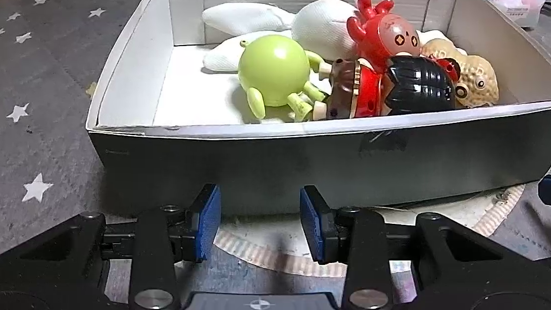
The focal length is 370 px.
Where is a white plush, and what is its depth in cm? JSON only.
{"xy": [308, 26], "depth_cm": 28.2}
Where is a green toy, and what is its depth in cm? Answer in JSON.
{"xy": [274, 71], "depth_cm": 23.6}
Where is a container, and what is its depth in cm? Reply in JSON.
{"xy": [333, 157], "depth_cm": 16.2}
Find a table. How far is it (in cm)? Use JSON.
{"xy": [11, 73], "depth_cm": 31.9}
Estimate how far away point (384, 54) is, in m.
0.244
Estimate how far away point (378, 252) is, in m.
0.078
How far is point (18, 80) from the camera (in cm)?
30.9
